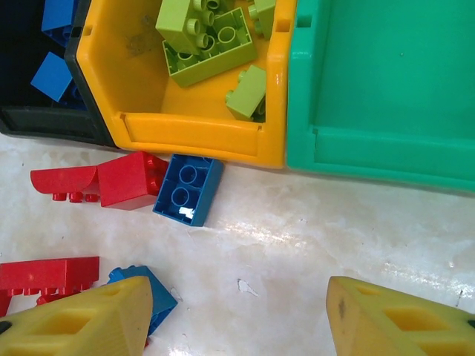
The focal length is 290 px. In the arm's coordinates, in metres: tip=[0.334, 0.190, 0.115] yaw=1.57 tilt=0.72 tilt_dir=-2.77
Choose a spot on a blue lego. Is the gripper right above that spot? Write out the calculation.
Blue lego: at (191, 179)
Where the gripper would land: (286, 267)
Gap right in the image ≈ -0.064 m
Gap up in the image ≈ 0.061 m
Image right, in the arm's axes = (cos(yaw), sin(yaw)) = (cos(1.57), sin(1.57)) = (0.001, 1.000)
Image up, in the arm's axes = (-sin(yaw), cos(yaw)) = (-1.000, 0.001)
Move = gap right × image right + gap up × image up = -0.064 × (0.001, 1.000) + 0.061 × (-1.000, 0.001) = (-0.061, -0.064) m
Goal = tip + move = (0.334, 0.190) + (-0.061, -0.064) = (0.273, 0.126) m
Distance to move = √((-0.061)² + (-0.064)²) = 0.088 m
Lined up (within 0.02 m)? 0.088 ≥ 0.02, so no
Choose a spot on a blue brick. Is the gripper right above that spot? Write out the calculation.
Blue brick: at (60, 11)
Where the gripper would land: (286, 267)
Gap right in the image ≈ -0.177 m
Gap up in the image ≈ 0.208 m
Image right, in the arm's axes = (cos(yaw), sin(yaw)) = (cos(1.57), sin(1.57)) = (0.001, 1.000)
Image up, in the arm's axes = (-sin(yaw), cos(yaw)) = (-1.000, 0.001)
Move = gap right × image right + gap up × image up = -0.177 × (0.001, 1.000) + 0.208 × (-1.000, 0.001) = (-0.208, -0.177) m
Goal = tip + move = (0.334, 0.190) + (-0.208, -0.177) = (0.126, 0.013) m
Distance to move = √((-0.208)² + (-0.177)²) = 0.273 m
Lined up (within 0.02 m)? 0.273 ≥ 0.02, so no
